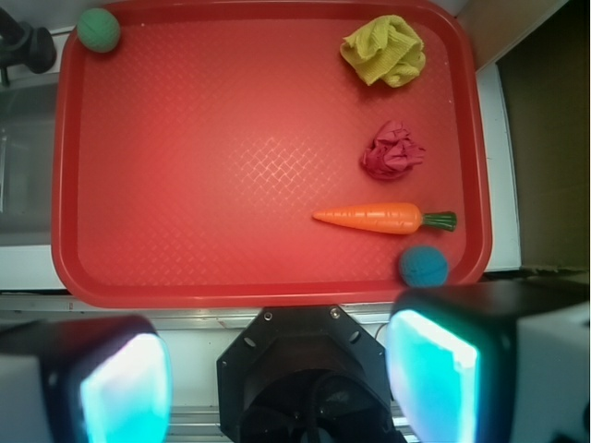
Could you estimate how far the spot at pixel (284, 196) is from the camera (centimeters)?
28.9 centimetres.
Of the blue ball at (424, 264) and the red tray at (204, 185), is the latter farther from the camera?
Yes.
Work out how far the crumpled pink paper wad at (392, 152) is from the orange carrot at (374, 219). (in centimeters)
5.9 centimetres.
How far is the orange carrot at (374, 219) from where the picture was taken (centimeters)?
27.0 centimetres.
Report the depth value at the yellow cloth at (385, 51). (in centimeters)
25.5 centimetres.
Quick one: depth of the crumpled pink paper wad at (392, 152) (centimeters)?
25.6 centimetres.
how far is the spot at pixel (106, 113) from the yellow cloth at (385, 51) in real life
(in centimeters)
26.8 centimetres.
